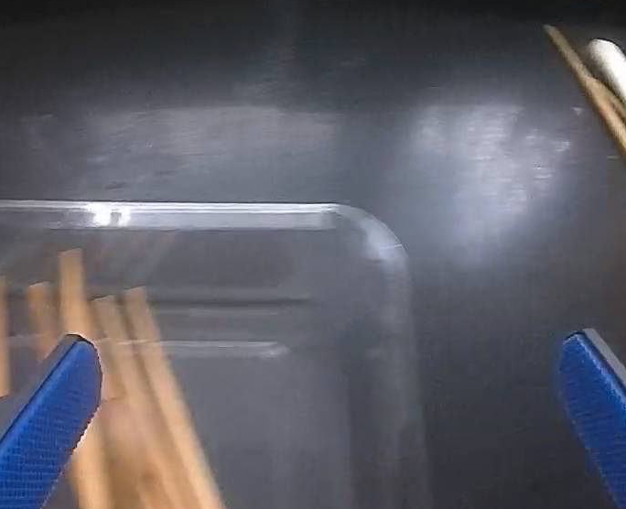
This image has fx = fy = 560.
**How far off is pixel (609, 114) from whoever took this picture, in m? A rough figure will do. Use a full sentence.**
The z-distance from the camera to pixel (609, 114) is 0.29 meters.

**Is pixel (600, 99) less than 0.4 meters from the camera? Answer yes or no.**
Yes

**which of pixel (534, 10) and pixel (40, 70) does the camera see from farther away
Use a full sentence.**
For pixel (534, 10) versus pixel (40, 70), the deeper object is pixel (534, 10).

